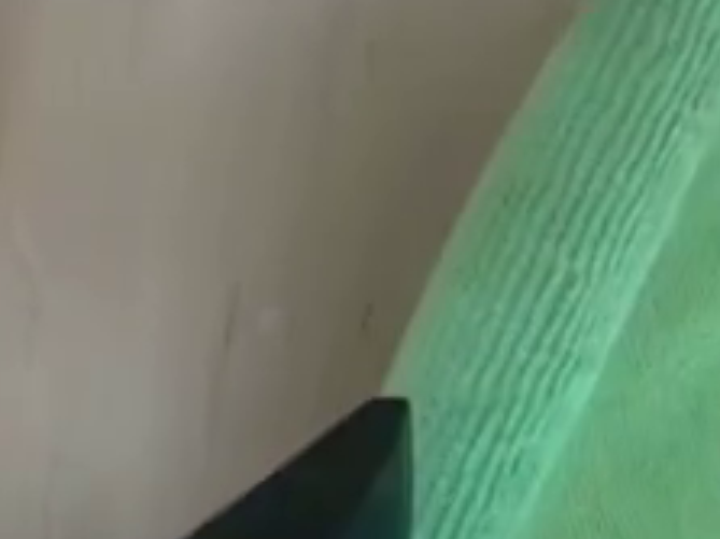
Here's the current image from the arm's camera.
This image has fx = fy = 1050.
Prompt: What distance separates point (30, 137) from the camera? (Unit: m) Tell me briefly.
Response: From where the picture was taken, point (30, 137) is about 0.164 m away.

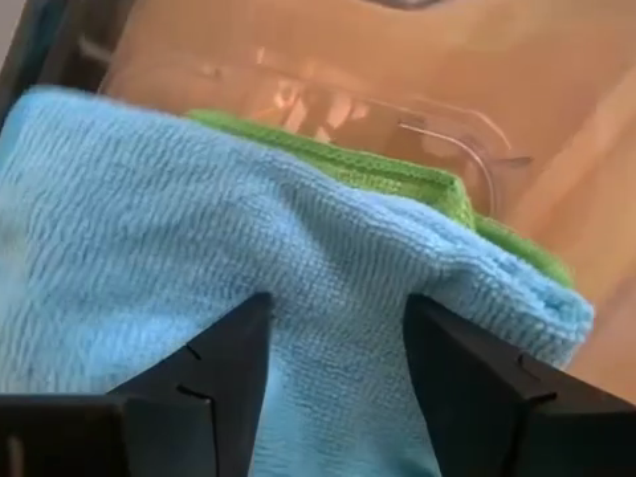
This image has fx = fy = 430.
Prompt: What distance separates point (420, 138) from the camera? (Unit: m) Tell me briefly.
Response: From where the picture was taken, point (420, 138) is about 0.139 m away.

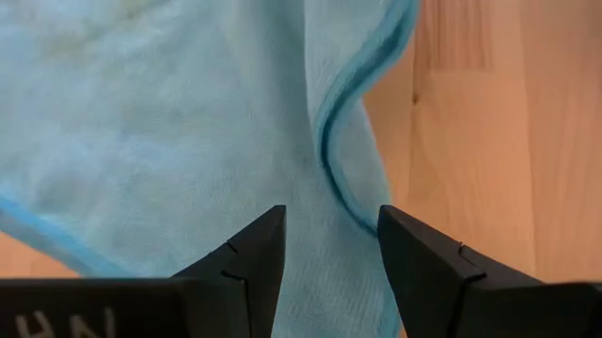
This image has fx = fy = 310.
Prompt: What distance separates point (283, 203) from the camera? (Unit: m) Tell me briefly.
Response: From where the picture was taken, point (283, 203) is about 0.134 m away.

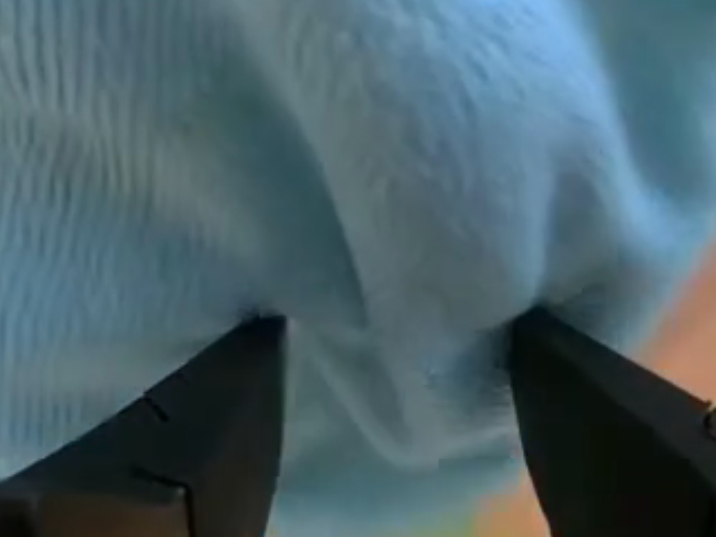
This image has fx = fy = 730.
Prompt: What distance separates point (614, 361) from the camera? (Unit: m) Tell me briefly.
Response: From where the picture was taken, point (614, 361) is about 0.086 m away.

